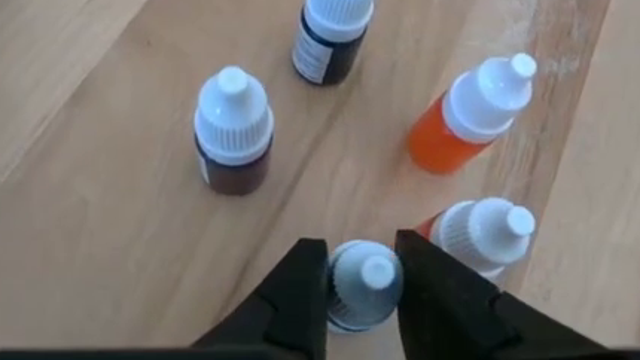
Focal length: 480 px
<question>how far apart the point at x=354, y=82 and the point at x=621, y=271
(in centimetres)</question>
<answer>Just about 10.0cm.</answer>
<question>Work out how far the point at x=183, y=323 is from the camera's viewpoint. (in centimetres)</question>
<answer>The camera is 12.3cm from the point at x=183, y=323.</answer>
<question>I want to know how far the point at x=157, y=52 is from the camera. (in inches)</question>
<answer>5.6in.</answer>
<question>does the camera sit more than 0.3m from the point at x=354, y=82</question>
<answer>No</answer>
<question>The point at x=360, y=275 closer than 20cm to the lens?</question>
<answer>Yes</answer>
